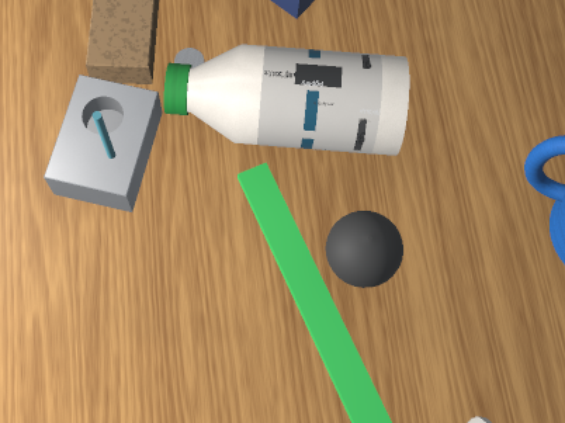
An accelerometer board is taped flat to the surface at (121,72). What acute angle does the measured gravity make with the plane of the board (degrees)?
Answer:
2°.
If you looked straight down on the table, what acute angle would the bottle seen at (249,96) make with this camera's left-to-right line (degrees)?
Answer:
4°.
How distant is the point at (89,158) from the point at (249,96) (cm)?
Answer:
10cm.
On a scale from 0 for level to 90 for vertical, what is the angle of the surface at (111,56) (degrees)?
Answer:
1°.
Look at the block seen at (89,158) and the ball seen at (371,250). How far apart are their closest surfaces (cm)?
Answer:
11cm.
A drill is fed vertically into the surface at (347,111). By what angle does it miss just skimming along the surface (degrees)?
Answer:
54°.
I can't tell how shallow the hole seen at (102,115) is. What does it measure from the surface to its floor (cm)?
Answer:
2cm.
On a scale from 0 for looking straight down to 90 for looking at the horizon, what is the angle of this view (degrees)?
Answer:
18°.
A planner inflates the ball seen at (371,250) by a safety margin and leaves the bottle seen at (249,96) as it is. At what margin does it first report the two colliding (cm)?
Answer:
4cm.
